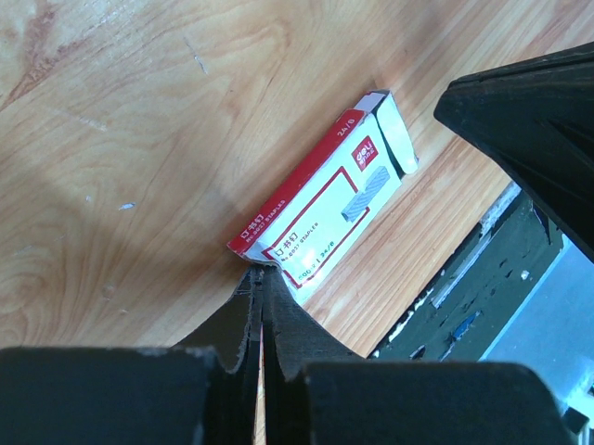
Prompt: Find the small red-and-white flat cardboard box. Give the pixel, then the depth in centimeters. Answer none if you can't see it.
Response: <324, 209>, 15 cm

